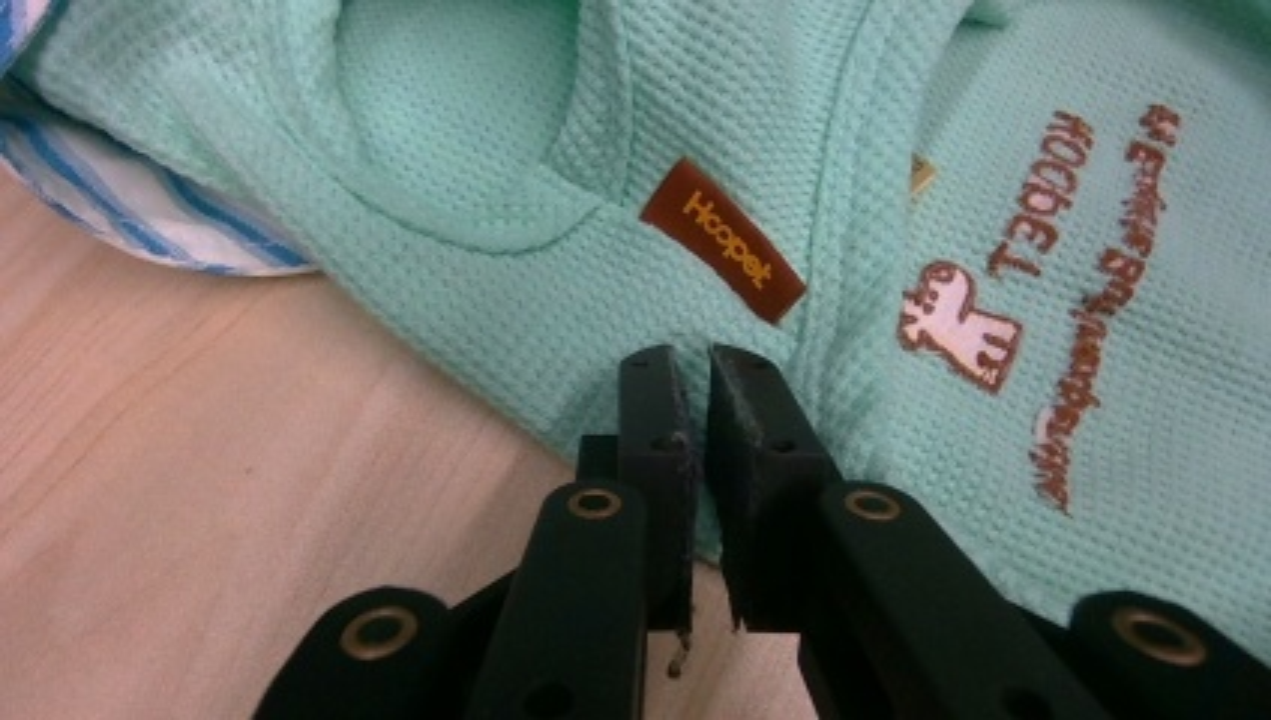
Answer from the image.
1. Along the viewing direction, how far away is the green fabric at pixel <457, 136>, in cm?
11.0 cm
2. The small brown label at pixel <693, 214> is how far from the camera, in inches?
4.0 in
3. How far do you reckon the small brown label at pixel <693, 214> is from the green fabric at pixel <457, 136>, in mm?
43 mm
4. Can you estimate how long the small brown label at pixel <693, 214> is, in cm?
2.8 cm
